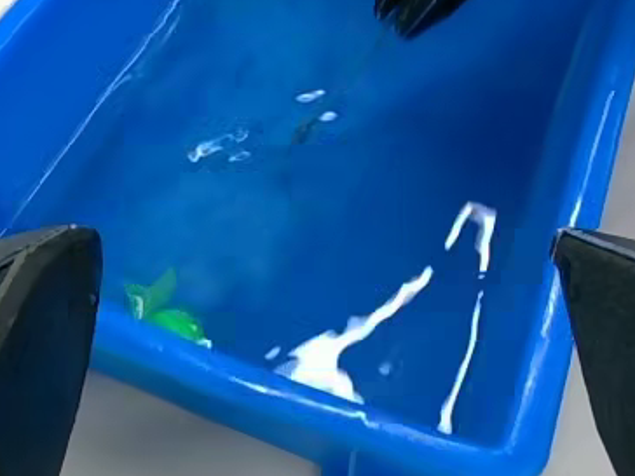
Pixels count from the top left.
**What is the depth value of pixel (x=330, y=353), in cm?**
Roughly 22.7 cm.

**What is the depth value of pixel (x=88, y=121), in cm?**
Roughly 26.7 cm.

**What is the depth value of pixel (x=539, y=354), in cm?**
Roughly 16.0 cm.

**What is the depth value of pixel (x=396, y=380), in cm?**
Roughly 22.2 cm.

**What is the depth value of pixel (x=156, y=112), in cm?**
Roughly 29.1 cm.

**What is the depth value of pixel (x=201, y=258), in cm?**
Roughly 24.7 cm.

